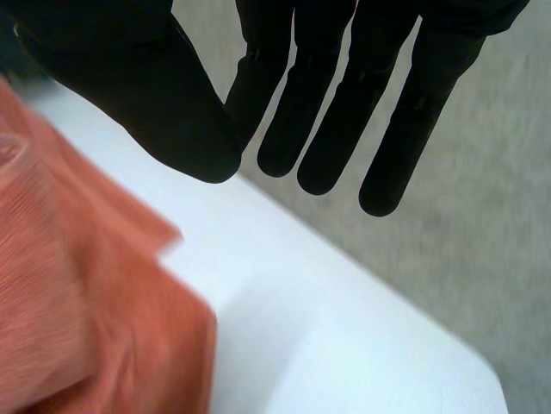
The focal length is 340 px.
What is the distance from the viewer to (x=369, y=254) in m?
0.687

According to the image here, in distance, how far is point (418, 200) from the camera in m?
0.616

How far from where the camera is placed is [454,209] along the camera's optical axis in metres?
0.590

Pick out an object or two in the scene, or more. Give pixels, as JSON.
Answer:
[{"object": "towel", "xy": [78, 320]}]

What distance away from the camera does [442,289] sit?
0.635m

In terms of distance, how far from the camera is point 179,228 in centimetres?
57.0

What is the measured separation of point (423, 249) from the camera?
634 millimetres

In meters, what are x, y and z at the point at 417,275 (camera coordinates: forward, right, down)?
(0.649, 0.280, 0.137)

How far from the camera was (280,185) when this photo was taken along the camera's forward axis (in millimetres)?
742

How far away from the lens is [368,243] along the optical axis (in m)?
0.681

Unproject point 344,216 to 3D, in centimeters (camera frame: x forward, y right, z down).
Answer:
(69.3, 14.7, 2.6)
